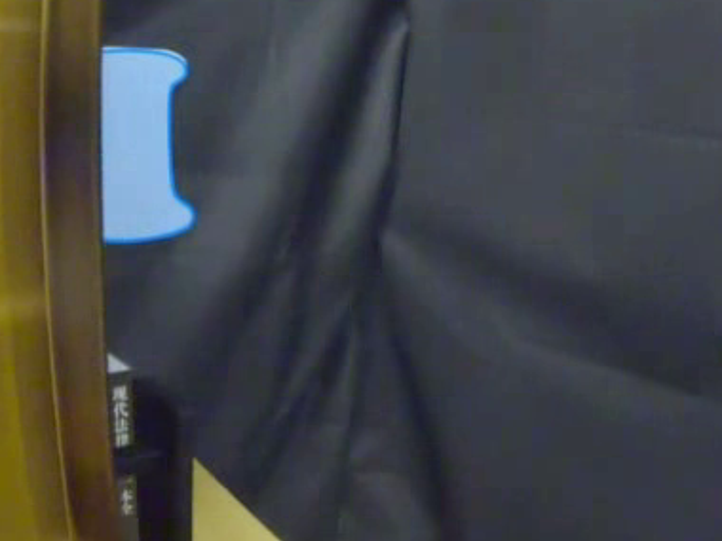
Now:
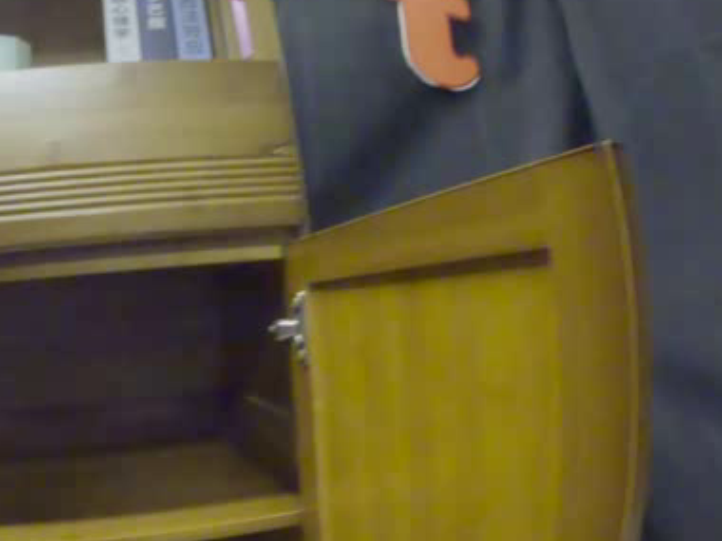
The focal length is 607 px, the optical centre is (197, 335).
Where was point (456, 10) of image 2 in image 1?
out of view
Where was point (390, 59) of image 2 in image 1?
out of view
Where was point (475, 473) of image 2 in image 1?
out of view
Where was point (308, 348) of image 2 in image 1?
out of view
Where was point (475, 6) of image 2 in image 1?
out of view
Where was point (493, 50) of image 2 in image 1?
out of view
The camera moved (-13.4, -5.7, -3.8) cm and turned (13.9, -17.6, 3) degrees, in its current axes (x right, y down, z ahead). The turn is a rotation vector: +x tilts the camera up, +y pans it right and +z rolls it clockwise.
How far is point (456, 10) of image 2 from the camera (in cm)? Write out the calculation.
Match in image 1: out of view, so can't triangulate
Estimated depth ≈ 92.5 cm
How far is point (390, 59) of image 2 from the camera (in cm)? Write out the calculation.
Match in image 1: out of view, so can't triangulate
Estimated depth ≈ 89.0 cm
